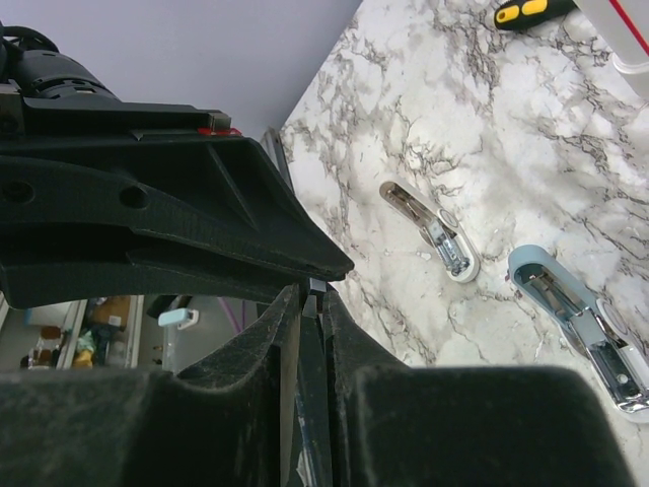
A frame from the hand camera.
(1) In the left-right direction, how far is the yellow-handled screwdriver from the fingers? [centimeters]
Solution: 16.3 cm right
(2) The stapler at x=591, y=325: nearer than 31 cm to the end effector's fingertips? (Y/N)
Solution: Y
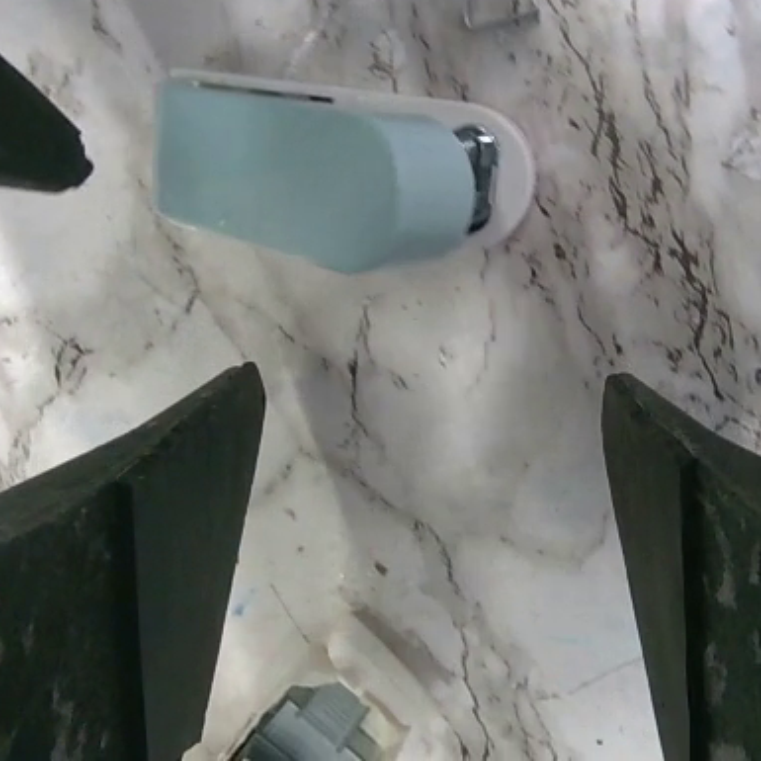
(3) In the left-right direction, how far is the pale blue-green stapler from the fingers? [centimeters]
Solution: 0.9 cm left
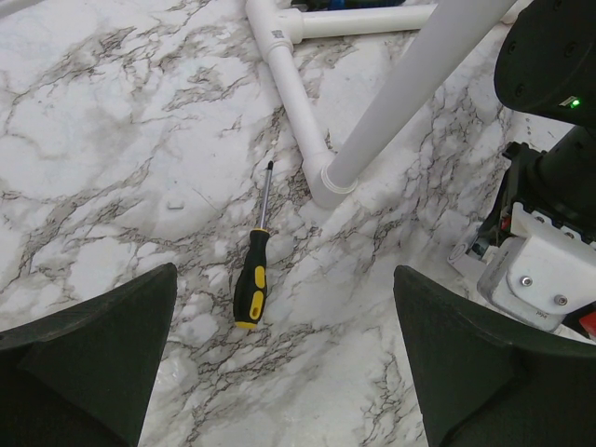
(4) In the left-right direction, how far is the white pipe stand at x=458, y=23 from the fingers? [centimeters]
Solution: 7.5 cm right
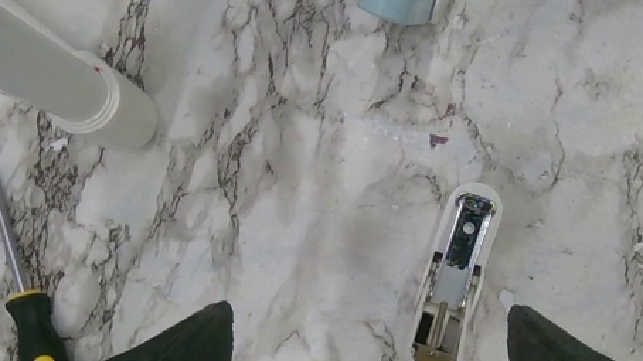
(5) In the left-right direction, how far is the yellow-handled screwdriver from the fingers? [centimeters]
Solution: 16.5 cm left
